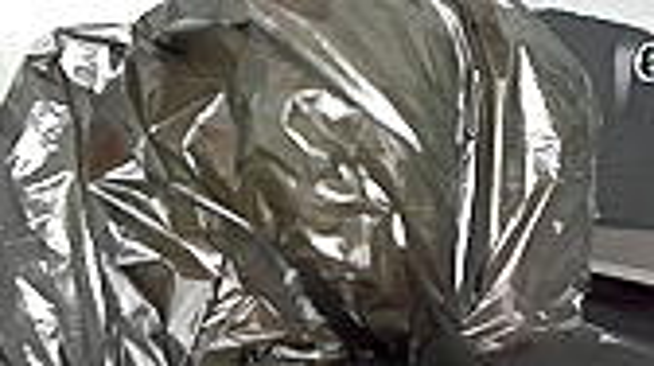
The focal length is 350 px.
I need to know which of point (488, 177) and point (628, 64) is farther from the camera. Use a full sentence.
Checking point (488, 177) against point (628, 64), the farther from the camera turns out to be point (628, 64).
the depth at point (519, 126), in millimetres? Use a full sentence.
Seen from the camera, point (519, 126) lies at a depth of 128 mm.
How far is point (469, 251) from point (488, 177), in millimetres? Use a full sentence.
As the crow flies, point (469, 251) to point (488, 177) is 28 mm.
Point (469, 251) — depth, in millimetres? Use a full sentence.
The range from the camera to point (469, 251) is 123 mm.
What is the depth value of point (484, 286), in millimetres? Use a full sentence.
From where the picture was taken, point (484, 286) is about 121 mm away.
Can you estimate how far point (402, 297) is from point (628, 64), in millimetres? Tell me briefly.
Straight-line distance, point (628, 64) to point (402, 297): 610 mm.
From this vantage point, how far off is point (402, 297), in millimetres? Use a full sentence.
The camera is separated from point (402, 297) by 119 mm.
